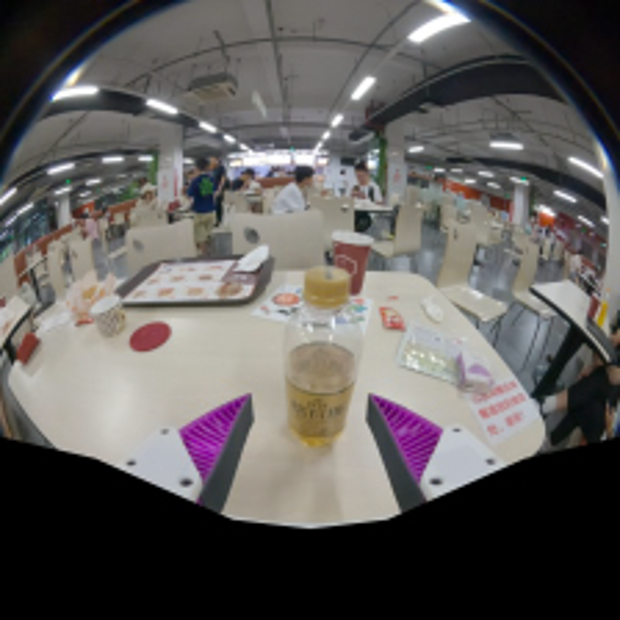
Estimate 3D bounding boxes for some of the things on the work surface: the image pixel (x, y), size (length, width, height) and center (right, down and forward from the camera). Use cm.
- plastic bottle: [322, 347]; [4.8, 4.1, 18.0]; [0.9, 6.3, 18.7] cm

